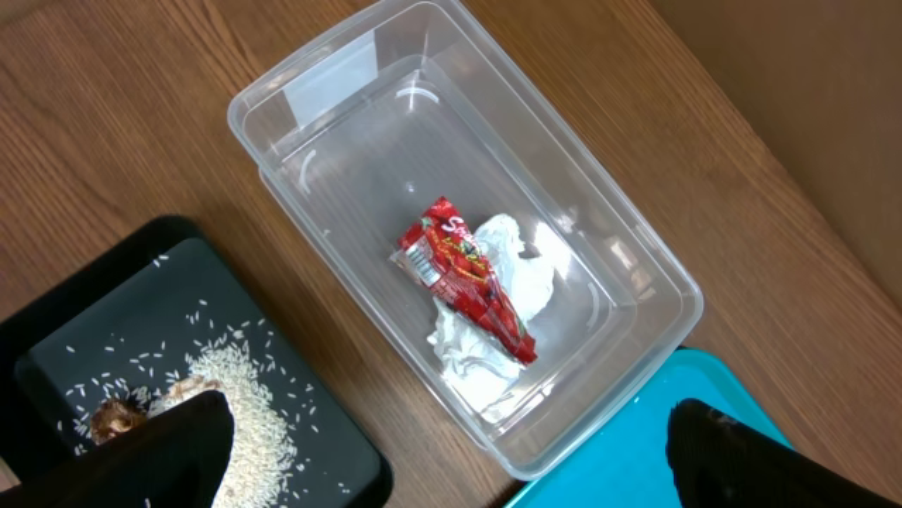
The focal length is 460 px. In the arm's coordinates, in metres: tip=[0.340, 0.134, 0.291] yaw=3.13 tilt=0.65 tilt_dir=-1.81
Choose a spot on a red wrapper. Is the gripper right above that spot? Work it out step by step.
Red wrapper: pixel (440, 256)
Going straight down, the gripper lands at: (389, 356)
Error right in the image ≈ 0.031 m
Error up in the image ≈ 0.075 m
Image right, in the arm's axes = (cos(yaw), sin(yaw)) = (cos(3.13), sin(3.13)) = (-1.000, 0.012)
Image up, in the arm's axes = (-sin(yaw), cos(yaw)) = (-0.012, -1.000)
Move = error right * image right + error up * image up = 0.031 * (-1.000, 0.012) + 0.075 * (-0.012, -1.000) = (-0.032, -0.075) m
Goal = tip + move = (0.340, 0.134) + (-0.032, -0.075) = (0.308, 0.059) m
Length of the move = sqrt((-0.032)^2 + (-0.075)^2) = 0.082 m
Lined up (within 0.02 m)? 0.082 >= 0.02, so no
